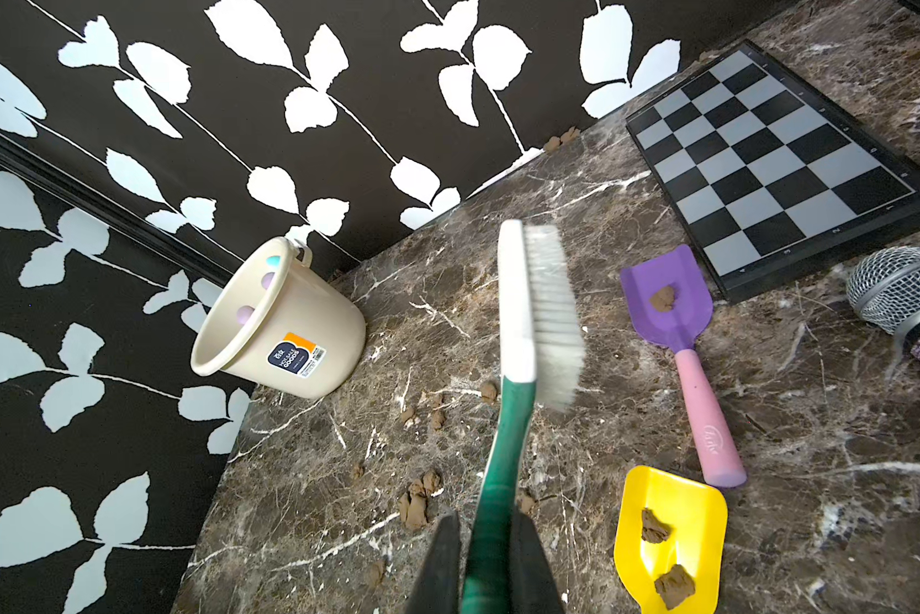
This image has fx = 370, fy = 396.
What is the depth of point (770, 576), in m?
0.24
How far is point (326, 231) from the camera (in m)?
0.78
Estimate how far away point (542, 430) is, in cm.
37.4
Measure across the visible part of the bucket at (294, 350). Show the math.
Physical size ≈ 25.5 cm
Opposite edges: (219, 296), (358, 359)
Apparent size = sqrt((358 - 219)^2 + (359 - 296)^2) = 153 px
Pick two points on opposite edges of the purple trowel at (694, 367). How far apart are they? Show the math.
Physical size ≈ 19.6 cm
Opposite edges: (651, 260), (742, 483)
Apparent size = sqrt((742 - 651)^2 + (483 - 260)^2) = 241 px
